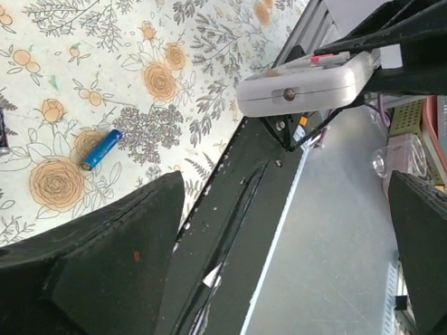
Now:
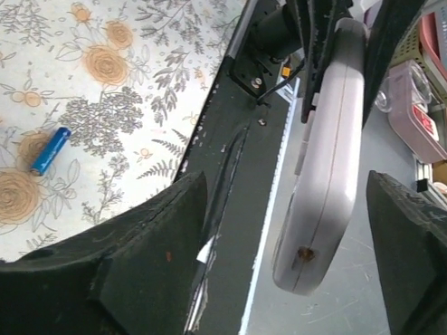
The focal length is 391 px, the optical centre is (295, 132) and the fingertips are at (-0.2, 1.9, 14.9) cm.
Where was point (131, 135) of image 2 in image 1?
[169, 150]
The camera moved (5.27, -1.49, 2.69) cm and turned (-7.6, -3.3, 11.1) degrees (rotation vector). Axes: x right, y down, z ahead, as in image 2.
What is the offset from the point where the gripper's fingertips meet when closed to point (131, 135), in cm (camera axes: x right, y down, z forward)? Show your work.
Same point in image 1: (169, 150)
Lens distortion: small
Corrected for the turn = (169, 150) rotated by (7.6, 3.3, -11.1) degrees = (194, 120)
Parallax in x = 194 − 131 = 63 px
Pixels from centre = 194 − 295 = -101 px
Depth = (focal length × move right − pixels from centre × move ahead) / parallax = (391 × 5.27 − (-101) × 2.69) / 63 = (2060.57 − (-271.69)) / 63 = 2332.26 / 63 = 37.0 cm
Right of the camera = (x − centre x) × depth / focal length = (131 − 295) × 37.0 / 391 = -15.5 cm
Down from the camera = (y − centre y) × depth / focal length = (135 − 132) × 37.0 / 391 = 0.3 cm
From the fingertips = (right, down, depth) − fingertips = (-15.5, 0.3, 37.0) − (-0.2, 1.9, 14.9) = (-15.3, -1.6, 22.1) cm
Between the fingers? no
